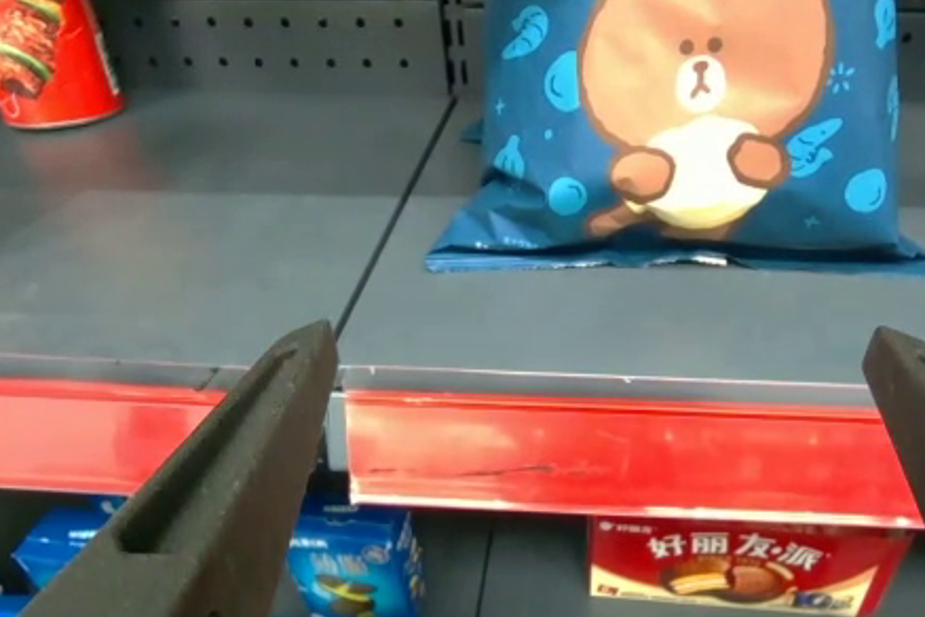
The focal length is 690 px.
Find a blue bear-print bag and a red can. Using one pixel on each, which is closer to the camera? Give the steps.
Blue bear-print bag: pixel (689, 142), depth ≈ 24.6 cm
Red can: pixel (26, 28), depth ≈ 36.4 cm
Compare the depths: 24.6 < 36.4
Answer: blue bear-print bag
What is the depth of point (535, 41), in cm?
25.2
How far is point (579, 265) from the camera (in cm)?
29.0
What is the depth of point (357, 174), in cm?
36.0
